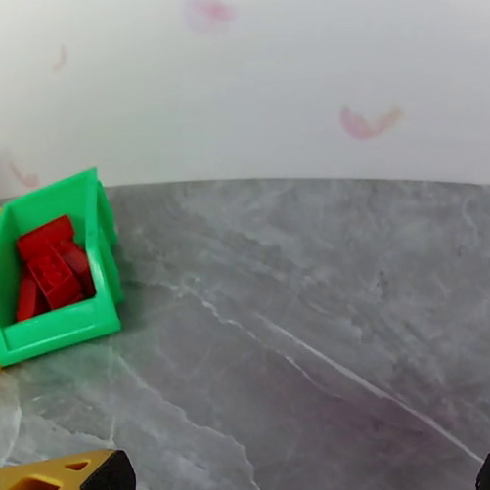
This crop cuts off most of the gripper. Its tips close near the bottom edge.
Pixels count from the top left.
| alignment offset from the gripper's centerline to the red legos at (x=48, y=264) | 23 centimeters to the left, 5 centimeters down |
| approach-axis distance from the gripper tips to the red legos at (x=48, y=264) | 23 centimeters |
